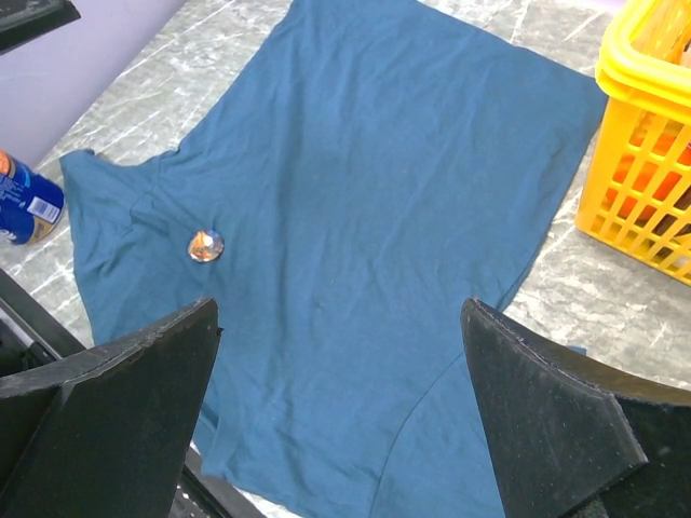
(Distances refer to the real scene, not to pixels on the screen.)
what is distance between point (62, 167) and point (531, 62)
26.1 inches.

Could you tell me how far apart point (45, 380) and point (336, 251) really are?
16.0 inches.

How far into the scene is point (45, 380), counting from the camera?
3.0 inches.

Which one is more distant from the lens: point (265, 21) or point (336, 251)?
Point (265, 21).

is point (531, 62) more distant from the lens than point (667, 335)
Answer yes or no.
Yes.

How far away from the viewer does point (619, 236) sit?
15.3 inches.

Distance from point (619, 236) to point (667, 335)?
3.9 inches.

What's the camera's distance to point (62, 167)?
24.2 inches.

